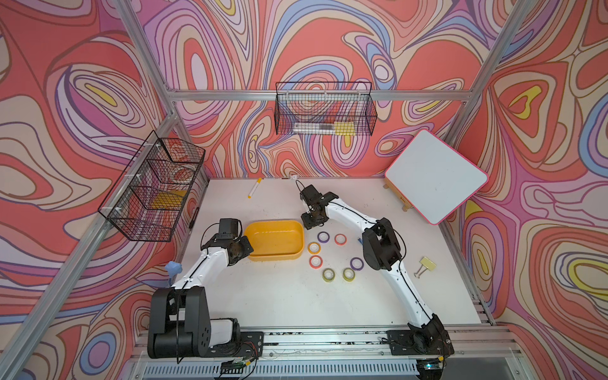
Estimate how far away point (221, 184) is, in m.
1.224
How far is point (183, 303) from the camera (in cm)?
45.7
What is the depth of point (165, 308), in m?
0.424
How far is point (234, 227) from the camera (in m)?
0.738
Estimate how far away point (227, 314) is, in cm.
86.3
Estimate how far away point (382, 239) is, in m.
0.696
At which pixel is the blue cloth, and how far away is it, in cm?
(173, 268), 67.0 cm
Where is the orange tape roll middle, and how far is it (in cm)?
(314, 247), 97.2 cm
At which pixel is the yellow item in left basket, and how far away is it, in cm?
(169, 199), 72.5 cm
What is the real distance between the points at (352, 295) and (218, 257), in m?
0.517
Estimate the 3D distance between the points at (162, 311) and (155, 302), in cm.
2.2
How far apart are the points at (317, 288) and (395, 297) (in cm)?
28.9
